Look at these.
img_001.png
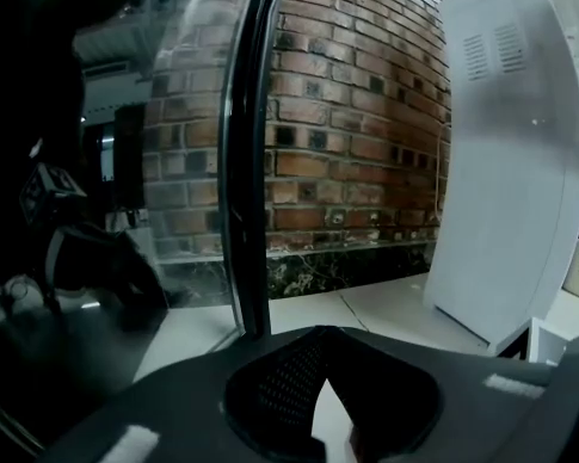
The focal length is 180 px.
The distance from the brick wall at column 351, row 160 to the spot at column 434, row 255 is 0.308m.
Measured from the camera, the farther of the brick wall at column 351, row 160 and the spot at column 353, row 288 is the spot at column 353, row 288.
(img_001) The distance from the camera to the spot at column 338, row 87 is 0.352m.
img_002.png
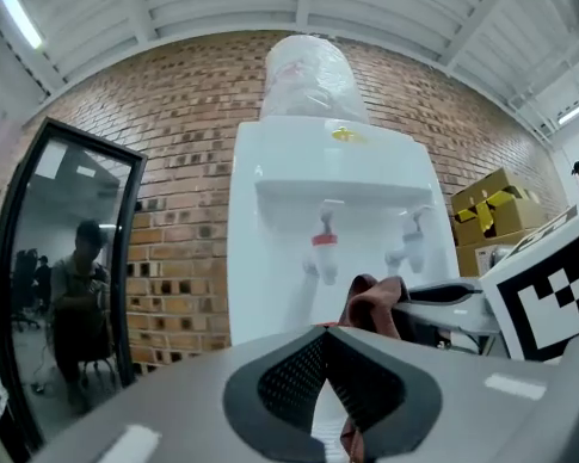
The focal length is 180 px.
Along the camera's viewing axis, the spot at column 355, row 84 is 0.337m out.
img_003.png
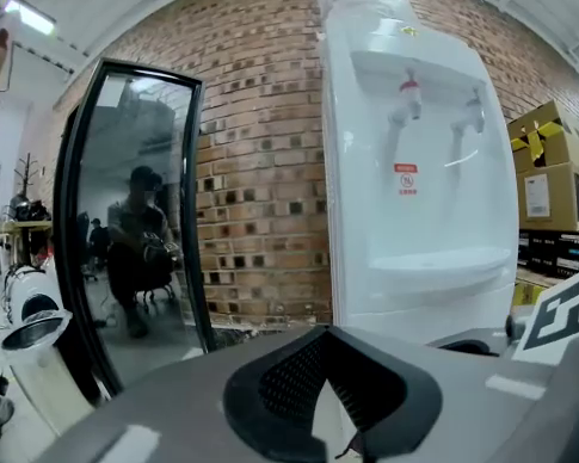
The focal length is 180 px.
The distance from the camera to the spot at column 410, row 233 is 0.202m.
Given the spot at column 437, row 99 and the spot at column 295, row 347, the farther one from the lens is the spot at column 437, row 99.
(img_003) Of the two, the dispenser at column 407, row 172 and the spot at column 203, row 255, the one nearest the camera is the dispenser at column 407, row 172.
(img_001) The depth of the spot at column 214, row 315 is 0.384m.
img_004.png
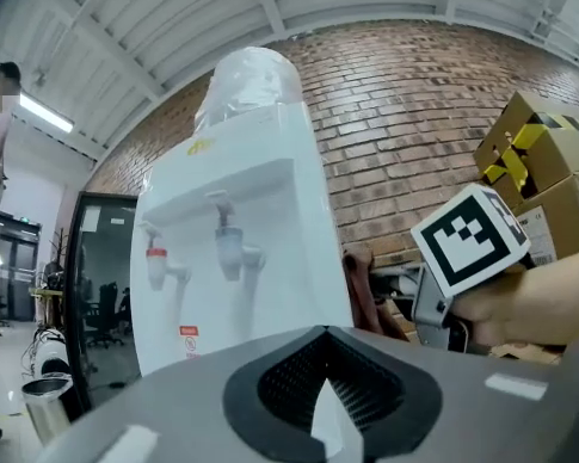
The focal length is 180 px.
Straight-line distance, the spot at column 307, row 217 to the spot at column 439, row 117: 0.823m.
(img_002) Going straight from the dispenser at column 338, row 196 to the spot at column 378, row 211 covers 0.063m.
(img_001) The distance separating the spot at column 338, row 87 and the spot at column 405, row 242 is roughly 0.470m.
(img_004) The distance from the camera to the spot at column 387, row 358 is 0.059m.
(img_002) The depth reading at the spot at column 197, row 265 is 0.576m.
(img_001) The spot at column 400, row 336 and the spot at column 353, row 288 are 0.199m apart.
